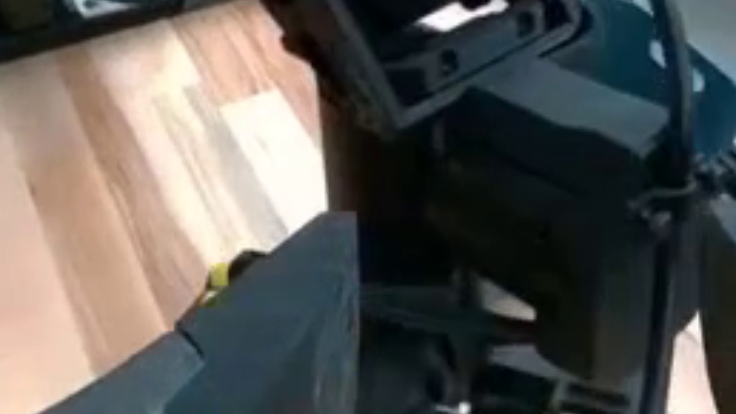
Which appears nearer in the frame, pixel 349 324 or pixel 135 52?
pixel 349 324

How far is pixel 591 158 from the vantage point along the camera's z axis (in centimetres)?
23.3

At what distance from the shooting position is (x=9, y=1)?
0.65 metres

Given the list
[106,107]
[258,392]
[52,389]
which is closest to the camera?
[258,392]

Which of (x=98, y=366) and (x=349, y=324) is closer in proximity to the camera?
(x=349, y=324)

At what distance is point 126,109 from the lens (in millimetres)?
639

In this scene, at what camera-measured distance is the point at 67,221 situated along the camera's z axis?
0.58 m

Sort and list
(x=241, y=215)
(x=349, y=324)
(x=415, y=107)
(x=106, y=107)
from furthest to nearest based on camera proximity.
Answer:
(x=106, y=107), (x=241, y=215), (x=415, y=107), (x=349, y=324)

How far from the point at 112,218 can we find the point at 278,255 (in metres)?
0.51

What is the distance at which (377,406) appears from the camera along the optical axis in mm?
291

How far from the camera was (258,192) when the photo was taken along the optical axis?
0.60 metres

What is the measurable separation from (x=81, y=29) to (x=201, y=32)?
86mm

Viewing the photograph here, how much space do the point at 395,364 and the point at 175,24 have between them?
0.47 m

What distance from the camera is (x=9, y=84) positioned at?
2.137 feet

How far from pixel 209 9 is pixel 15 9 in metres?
0.14

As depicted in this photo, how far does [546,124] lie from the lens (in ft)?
0.79

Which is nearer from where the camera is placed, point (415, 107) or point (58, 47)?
point (415, 107)

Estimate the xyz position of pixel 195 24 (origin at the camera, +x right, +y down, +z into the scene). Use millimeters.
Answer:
(-131, -139, 698)

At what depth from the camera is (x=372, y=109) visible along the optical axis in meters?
0.25

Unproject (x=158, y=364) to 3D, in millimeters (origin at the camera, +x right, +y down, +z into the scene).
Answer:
(-16, 11, 71)

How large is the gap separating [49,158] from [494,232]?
43.3cm

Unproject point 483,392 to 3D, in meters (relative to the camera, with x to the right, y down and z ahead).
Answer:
(0.042, 0.066, 0.338)

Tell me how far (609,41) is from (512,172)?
42.8 centimetres
